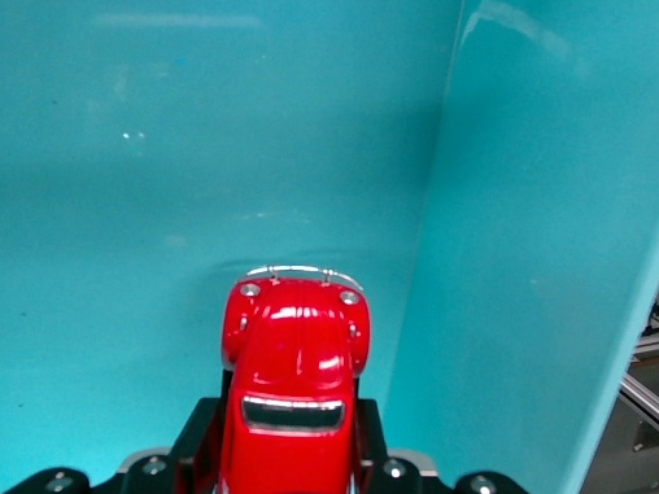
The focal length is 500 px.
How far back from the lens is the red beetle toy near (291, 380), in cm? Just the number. 13
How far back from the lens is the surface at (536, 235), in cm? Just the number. 15
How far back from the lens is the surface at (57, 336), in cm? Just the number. 19
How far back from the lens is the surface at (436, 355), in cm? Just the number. 20
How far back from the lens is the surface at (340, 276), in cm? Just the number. 20
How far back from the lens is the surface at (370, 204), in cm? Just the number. 20
